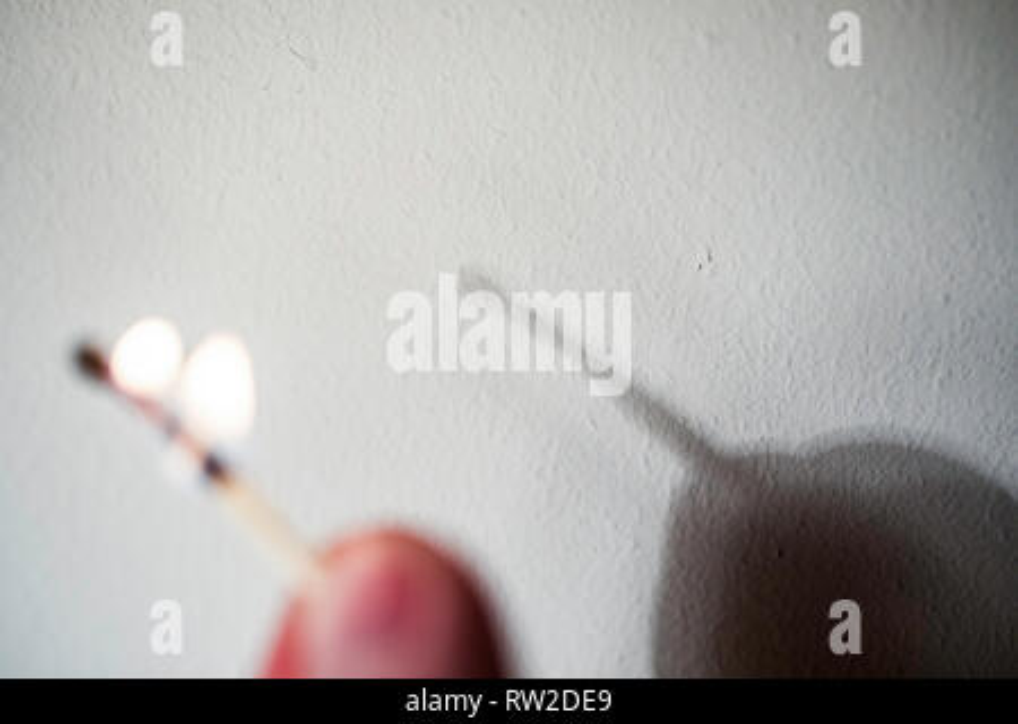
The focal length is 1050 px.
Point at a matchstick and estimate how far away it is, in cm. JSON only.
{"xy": [216, 476], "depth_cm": 10.1}
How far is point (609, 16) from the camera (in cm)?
9.9
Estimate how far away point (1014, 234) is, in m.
0.100
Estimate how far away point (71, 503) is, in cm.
10.1
